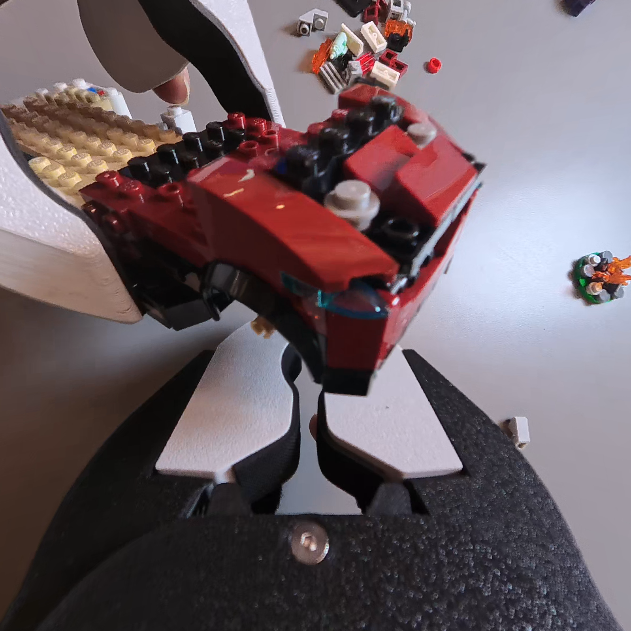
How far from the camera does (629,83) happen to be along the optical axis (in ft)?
0.768

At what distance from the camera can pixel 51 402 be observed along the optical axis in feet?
0.453

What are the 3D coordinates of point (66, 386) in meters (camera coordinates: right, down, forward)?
(-0.112, 0.032, 0.140)

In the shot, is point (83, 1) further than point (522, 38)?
No

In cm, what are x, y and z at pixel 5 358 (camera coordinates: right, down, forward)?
(-13.6, 1.9, 13.6)

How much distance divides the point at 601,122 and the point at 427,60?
13.1 cm

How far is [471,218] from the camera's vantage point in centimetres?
19.4

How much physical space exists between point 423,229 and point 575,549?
0.058 metres

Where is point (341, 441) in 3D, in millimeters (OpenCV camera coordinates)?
(6, 28, 69)

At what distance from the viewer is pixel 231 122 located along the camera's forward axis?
0.292ft

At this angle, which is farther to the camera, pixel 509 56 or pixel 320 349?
pixel 509 56

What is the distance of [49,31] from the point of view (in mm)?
157

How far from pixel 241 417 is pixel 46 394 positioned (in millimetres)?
121

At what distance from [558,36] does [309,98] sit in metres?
0.189

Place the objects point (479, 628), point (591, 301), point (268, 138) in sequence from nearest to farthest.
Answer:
point (479, 628) < point (268, 138) < point (591, 301)

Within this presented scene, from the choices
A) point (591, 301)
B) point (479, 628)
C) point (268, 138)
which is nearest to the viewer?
point (479, 628)

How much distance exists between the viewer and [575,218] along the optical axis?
210mm

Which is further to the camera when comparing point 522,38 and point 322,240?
point 522,38

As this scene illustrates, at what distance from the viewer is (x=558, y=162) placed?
0.212m

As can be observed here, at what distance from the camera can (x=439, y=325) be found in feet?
0.593

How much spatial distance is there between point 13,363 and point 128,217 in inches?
4.96

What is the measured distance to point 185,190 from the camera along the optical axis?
0.067 metres

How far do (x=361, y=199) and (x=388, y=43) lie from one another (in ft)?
0.708
